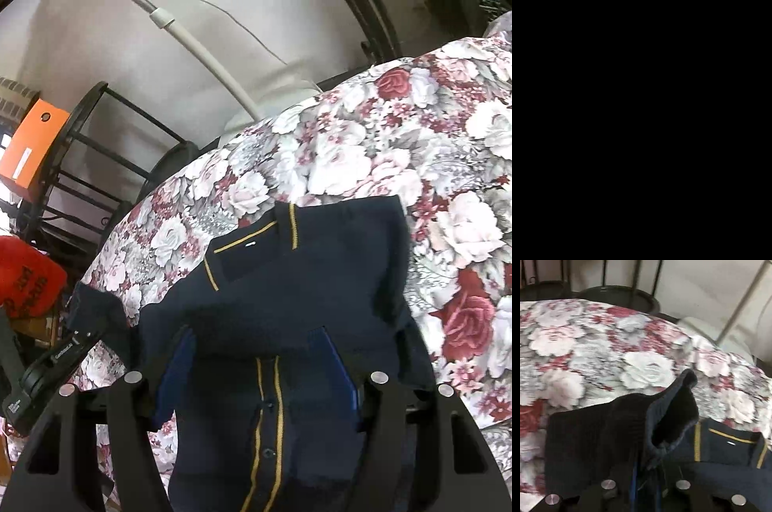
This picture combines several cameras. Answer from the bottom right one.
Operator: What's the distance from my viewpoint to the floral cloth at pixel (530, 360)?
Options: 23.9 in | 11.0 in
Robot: 11.0 in
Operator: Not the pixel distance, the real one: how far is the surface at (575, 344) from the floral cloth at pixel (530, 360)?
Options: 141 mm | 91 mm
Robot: 91 mm
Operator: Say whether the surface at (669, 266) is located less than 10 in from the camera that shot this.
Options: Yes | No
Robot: No
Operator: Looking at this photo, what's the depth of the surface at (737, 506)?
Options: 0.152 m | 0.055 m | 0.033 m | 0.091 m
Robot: 0.055 m
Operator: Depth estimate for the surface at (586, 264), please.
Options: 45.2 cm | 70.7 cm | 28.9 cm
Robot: 70.7 cm
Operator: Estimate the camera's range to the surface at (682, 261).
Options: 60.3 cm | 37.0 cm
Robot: 60.3 cm
